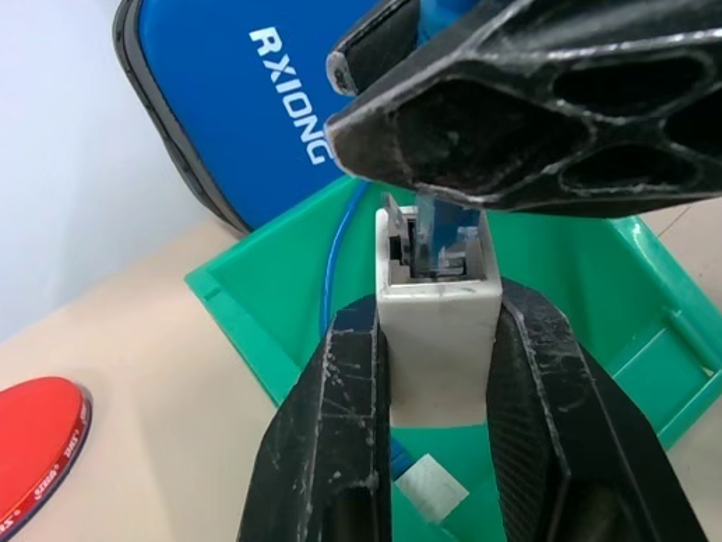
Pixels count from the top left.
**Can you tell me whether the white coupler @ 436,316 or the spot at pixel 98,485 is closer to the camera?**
The white coupler @ 436,316

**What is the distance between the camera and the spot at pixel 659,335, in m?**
0.164 m

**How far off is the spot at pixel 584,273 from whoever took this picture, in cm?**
18.9 cm

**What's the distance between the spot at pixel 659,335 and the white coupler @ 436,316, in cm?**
11.8 cm

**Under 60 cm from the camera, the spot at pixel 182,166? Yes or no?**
Yes

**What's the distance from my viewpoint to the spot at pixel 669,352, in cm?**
16.1 cm

